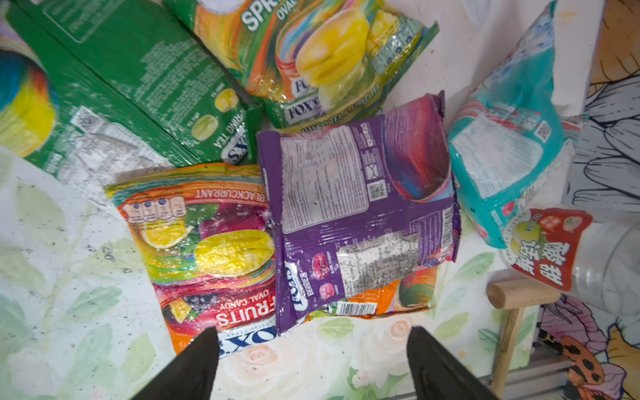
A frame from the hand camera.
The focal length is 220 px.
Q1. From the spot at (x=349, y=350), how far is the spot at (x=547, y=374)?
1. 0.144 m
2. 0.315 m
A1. 2. 0.315 m

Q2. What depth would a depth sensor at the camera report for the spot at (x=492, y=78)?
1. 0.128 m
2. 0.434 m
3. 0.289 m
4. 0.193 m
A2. 4. 0.193 m

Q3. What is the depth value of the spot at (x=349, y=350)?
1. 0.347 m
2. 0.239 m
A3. 2. 0.239 m

